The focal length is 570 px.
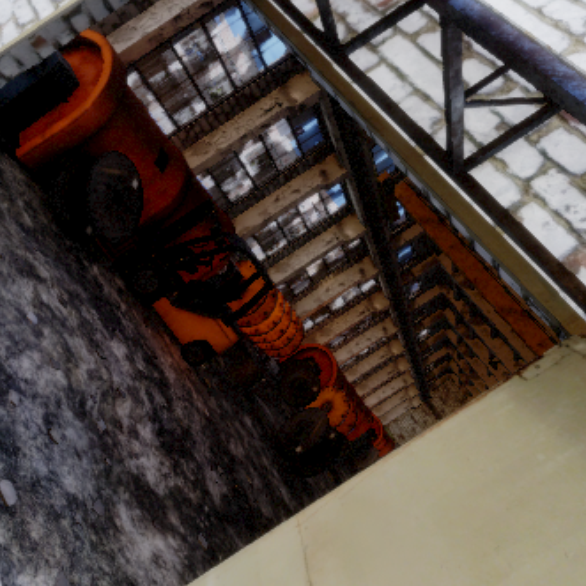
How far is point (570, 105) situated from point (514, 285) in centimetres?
169

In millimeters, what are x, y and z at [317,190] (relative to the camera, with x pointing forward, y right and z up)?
(20553, 848, 3838)

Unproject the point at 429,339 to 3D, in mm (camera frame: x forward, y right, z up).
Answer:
(44817, 10228, -3247)

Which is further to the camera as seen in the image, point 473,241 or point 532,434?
point 473,241

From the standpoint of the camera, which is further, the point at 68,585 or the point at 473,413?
the point at 68,585

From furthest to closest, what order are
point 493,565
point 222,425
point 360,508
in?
1. point 222,425
2. point 360,508
3. point 493,565

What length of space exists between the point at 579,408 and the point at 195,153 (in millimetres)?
15248

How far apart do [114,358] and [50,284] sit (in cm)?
141

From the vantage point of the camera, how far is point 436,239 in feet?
72.5

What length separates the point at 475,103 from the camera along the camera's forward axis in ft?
10.5

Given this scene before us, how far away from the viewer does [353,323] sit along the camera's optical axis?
32433 millimetres

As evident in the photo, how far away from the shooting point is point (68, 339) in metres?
6.91

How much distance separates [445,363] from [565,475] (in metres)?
52.2

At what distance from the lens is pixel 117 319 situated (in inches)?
359

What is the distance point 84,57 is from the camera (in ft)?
31.7

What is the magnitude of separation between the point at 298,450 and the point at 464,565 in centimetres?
1224

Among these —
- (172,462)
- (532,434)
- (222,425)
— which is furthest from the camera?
(222,425)

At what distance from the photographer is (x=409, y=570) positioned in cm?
248

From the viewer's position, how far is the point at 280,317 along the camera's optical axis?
63.0 feet

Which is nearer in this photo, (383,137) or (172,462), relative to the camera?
(383,137)

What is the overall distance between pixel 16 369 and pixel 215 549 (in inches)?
147

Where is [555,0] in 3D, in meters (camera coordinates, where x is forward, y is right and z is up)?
(4.11, 1.91, 2.16)

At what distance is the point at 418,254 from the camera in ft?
104
